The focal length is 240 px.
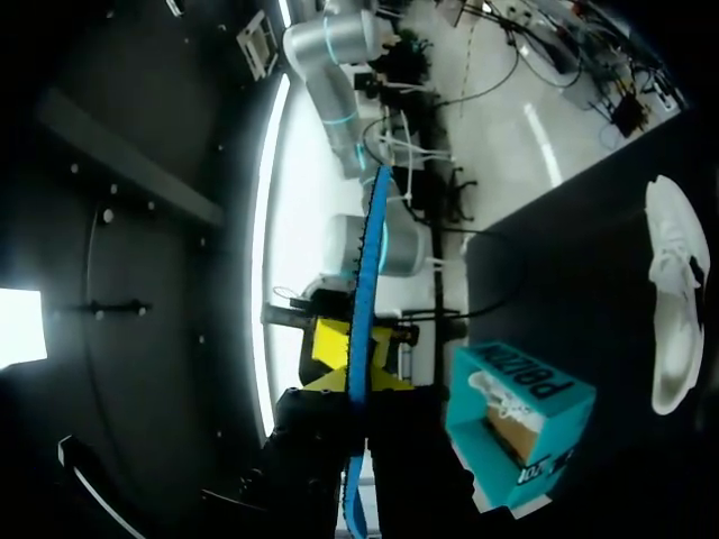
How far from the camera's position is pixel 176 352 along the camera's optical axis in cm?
201.4

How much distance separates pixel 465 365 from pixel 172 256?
290.5 cm

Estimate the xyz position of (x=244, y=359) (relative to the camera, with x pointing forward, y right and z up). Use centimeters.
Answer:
(272.5, -154.0, -110.2)

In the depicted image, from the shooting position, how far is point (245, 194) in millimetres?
2891

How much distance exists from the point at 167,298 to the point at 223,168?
199.9 centimetres

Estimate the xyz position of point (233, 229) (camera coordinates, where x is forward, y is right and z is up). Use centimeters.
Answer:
(283.2, -172.8, 63.1)

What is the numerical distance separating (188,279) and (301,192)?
6.462ft

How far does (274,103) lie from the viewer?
283.6 centimetres

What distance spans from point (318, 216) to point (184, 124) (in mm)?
2307

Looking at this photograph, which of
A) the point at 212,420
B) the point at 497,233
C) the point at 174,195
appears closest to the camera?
the point at 497,233

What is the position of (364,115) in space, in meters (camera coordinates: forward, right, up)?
(3.377, 0.056, 2.753)

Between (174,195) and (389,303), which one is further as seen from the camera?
(389,303)

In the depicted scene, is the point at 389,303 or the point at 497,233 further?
the point at 389,303

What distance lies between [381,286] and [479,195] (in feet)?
5.503

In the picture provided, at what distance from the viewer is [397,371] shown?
2.625 metres

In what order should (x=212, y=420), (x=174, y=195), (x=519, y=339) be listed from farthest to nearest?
(x=212, y=420), (x=174, y=195), (x=519, y=339)

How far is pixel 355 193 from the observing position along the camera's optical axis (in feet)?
10.543

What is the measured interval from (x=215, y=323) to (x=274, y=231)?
153.7cm

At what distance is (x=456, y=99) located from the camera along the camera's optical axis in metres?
2.056

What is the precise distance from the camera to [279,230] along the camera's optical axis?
316.5 cm

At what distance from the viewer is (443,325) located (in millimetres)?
3099

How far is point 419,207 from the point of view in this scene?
223.2cm

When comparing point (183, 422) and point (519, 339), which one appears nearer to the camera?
point (519, 339)
